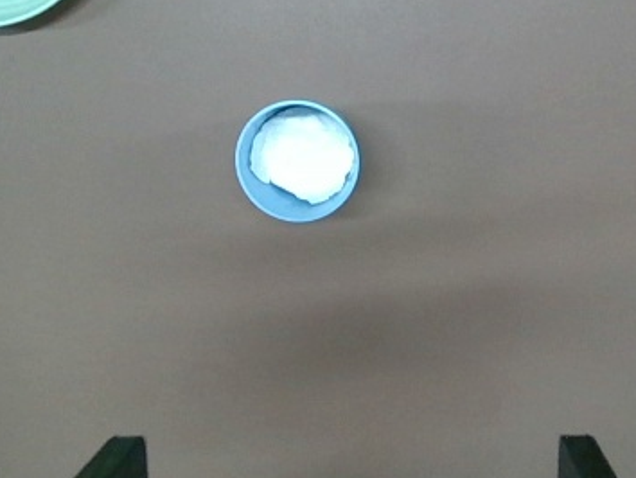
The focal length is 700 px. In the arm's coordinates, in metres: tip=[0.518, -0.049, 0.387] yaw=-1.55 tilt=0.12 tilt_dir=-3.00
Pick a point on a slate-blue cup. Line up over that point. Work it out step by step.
Slate-blue cup: at (297, 160)
Spot straight below the gripper: (378, 166)
Offset right in the image ≈ -0.062 m
Offset up in the image ≈ 0.007 m
Image right, in the arm's axes = (cos(yaw), sin(yaw)) = (cos(-1.55), sin(-1.55)) = (0.021, -1.000)
Image up, in the arm's axes = (-sin(yaw), cos(yaw)) = (1.000, 0.021)
Move = offset right × image right + offset up × image up = -0.062 × (0.021, -1.000) + 0.007 × (1.000, 0.021) = (0.006, 0.062) m
Goal = tip + move = (0.518, -0.049) + (0.006, 0.062) = (0.524, 0.013) m
Distance to move = √(0.006² + 0.062²) = 0.062 m
Lined up already (within 0.02 m)? 0.062 ≥ 0.02, so no
